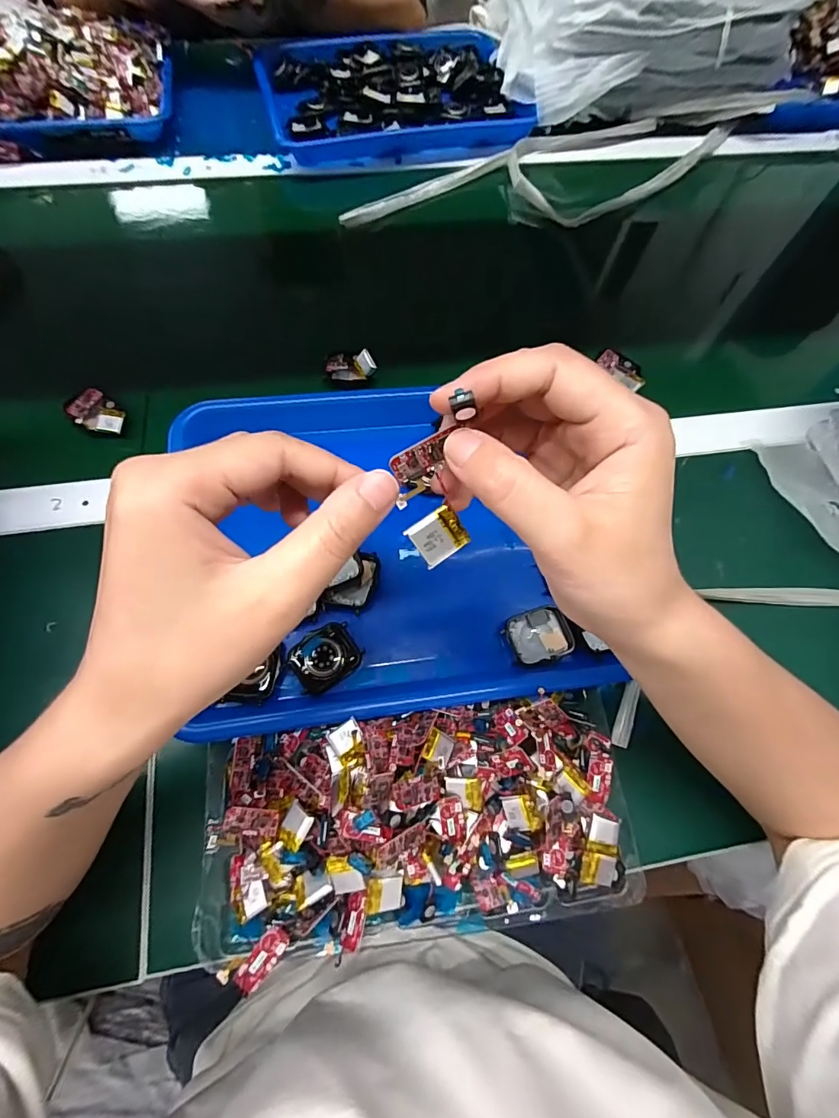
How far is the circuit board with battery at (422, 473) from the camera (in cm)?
16.5
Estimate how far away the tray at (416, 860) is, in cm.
26.6
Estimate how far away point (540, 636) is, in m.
0.312
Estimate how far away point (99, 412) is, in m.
0.377
